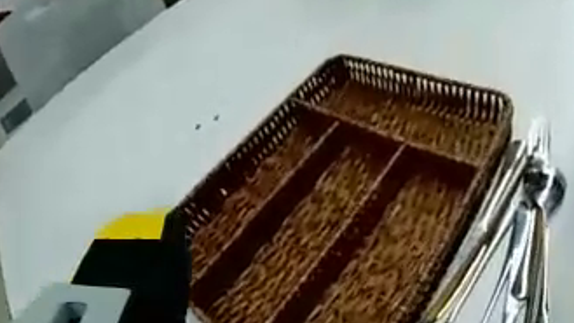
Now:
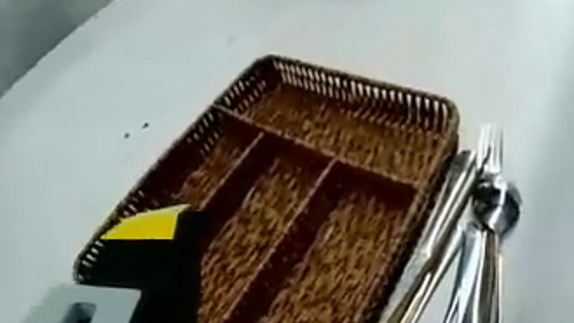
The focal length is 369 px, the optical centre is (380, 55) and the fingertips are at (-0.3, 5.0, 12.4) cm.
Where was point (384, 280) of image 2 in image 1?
[448, 246]
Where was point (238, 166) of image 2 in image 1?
[315, 151]
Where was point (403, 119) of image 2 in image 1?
[463, 112]
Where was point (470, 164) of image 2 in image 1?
[521, 152]
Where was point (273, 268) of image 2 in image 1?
[347, 238]
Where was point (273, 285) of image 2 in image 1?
[344, 255]
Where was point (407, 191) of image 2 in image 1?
[468, 171]
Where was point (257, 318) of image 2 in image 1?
[327, 286]
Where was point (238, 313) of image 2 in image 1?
[313, 279]
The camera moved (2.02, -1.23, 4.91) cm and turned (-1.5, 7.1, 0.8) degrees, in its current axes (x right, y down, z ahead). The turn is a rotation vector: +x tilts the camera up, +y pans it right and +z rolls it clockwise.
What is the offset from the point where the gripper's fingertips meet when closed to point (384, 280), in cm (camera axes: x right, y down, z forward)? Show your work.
Same point in image 1: (448, 246)
Lens distortion: too large to triangulate
Depth by eye ≈ 22.8 cm
Right of the camera ≈ 0.3 cm
Down from the camera ≈ 16.0 cm
From the fingertips = (right, down, depth) − fingertips = (0.3, 16.0, 22.8) − (-0.3, 5.0, 12.4) = (0.6, 11.0, 10.4) cm
If I closed now, would that point be between the fingertips? no
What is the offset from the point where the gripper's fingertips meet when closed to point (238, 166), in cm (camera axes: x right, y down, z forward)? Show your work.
Same point in image 1: (315, 151)
Lens distortion: too large to triangulate
Depth by eye ≈ 31.5 cm
Right of the camera ≈ -13.3 cm
Down from the camera ≈ 10.4 cm
From the fingertips = (right, down, depth) − fingertips = (-13.3, 10.4, 31.5) − (-0.3, 5.0, 12.4) = (-13.0, 5.4, 19.1) cm
If I closed now, would that point be between the fingertips? no
